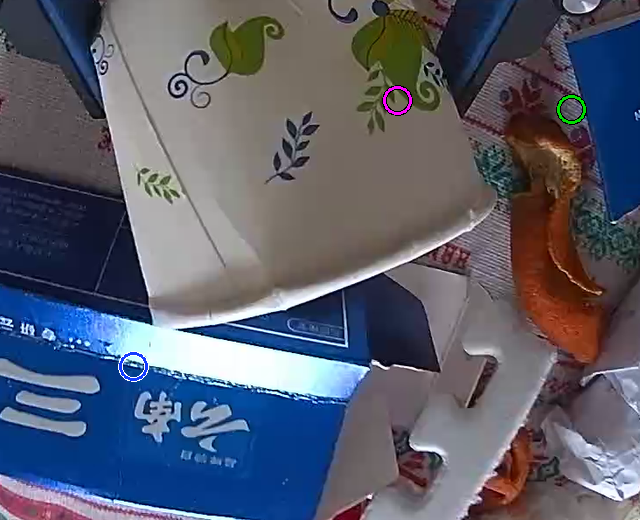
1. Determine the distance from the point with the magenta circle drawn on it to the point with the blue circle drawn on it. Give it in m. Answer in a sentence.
distance from the point with the magenta circle drawn on it to the point with the blue circle drawn on it is roughly 0.08 m
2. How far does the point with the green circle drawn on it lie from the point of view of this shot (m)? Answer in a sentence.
Seen from the camera, the point with the green circle drawn on it lies at a depth of 0.15 m.
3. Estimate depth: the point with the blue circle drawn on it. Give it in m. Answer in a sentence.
Seen from the camera, the point with the blue circle drawn on it lies at a depth of 0.11 m.
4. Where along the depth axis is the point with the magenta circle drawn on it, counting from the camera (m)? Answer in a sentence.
The image puts the point with the magenta circle drawn on it at a depth of 0.09 m.
